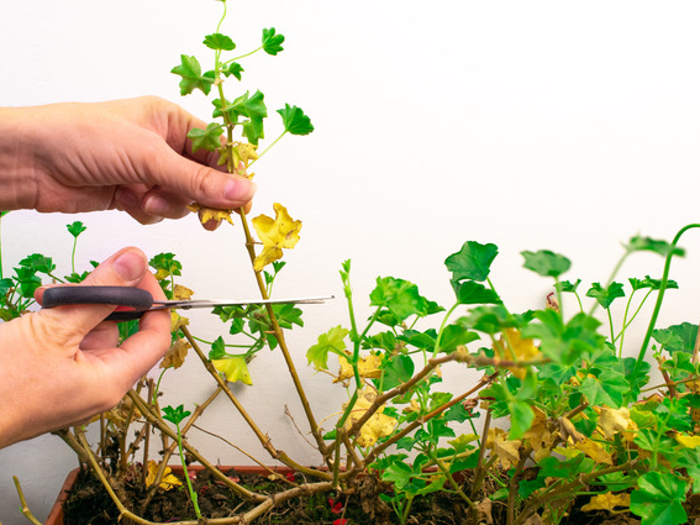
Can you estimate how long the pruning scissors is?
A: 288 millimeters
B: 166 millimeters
B
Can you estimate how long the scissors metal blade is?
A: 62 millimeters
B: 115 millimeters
B
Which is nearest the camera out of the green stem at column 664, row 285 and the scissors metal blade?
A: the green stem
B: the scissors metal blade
A
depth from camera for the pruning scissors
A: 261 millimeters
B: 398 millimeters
B
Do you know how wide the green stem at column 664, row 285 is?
3 millimeters
